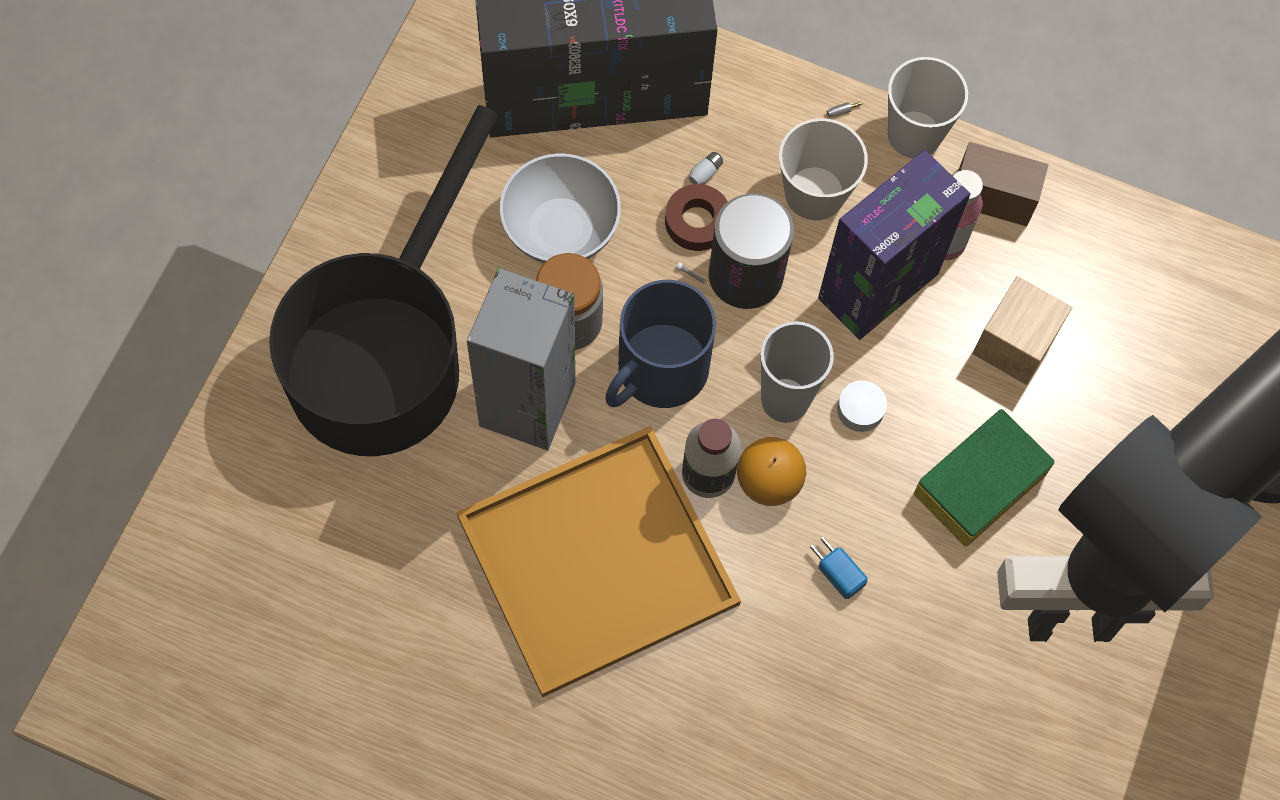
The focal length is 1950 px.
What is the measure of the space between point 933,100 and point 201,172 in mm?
1164

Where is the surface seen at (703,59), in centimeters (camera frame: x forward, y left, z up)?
(188.2, -6.1, 32.8)

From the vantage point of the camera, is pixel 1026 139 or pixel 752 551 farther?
pixel 1026 139

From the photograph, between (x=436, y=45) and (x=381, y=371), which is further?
(x=436, y=45)

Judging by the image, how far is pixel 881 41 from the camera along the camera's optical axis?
9.204 ft

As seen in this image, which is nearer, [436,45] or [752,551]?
[752,551]

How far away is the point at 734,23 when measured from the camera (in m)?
2.810

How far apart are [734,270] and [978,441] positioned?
0.279 metres

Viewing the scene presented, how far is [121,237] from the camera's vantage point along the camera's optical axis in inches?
104.89

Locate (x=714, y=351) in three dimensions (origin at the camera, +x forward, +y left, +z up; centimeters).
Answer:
(189.4, -7.2, 4.7)

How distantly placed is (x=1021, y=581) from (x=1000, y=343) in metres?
0.454

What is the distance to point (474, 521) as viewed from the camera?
1823 mm

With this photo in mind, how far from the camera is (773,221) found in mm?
1824

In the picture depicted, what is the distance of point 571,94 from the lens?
191.2cm

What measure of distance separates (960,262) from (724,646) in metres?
0.458

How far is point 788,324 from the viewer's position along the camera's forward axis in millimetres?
1782

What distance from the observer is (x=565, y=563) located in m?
1.811
